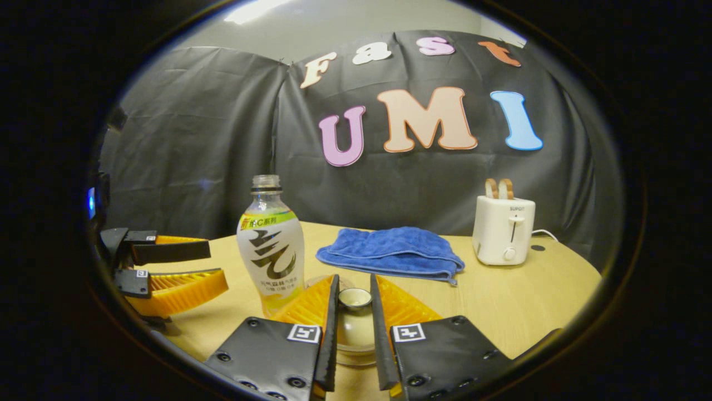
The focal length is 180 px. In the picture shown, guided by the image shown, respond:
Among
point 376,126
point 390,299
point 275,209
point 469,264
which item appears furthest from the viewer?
point 376,126

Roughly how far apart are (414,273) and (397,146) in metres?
0.55

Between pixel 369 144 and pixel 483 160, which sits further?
pixel 369 144

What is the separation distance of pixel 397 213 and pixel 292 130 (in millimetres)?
816

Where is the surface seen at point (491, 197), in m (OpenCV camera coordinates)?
(0.333, -0.018, 0.349)

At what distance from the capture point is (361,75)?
0.70 metres

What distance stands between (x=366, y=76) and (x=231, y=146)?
34.13 inches

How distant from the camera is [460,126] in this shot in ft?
1.72

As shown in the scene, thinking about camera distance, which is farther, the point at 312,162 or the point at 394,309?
the point at 312,162

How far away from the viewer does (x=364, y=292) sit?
11.7cm

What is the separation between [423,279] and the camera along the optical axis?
0.964 feet

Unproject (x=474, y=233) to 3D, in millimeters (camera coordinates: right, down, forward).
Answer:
(341, 94, 428)

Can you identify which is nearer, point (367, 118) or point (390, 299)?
point (390, 299)

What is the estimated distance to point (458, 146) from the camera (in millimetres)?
544

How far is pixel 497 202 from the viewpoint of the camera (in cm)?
28.2

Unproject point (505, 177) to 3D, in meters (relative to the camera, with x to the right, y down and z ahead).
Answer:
(0.521, -0.106, 0.458)

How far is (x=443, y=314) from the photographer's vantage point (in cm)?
18.6

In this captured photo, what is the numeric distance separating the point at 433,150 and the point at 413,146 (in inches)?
3.11

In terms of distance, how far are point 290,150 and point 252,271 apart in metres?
0.98

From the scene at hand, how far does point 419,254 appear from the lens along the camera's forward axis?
1.077ft

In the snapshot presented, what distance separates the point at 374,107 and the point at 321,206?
1.974ft

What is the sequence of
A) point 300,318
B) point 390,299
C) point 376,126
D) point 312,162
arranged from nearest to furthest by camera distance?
point 300,318, point 390,299, point 376,126, point 312,162

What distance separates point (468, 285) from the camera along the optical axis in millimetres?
245
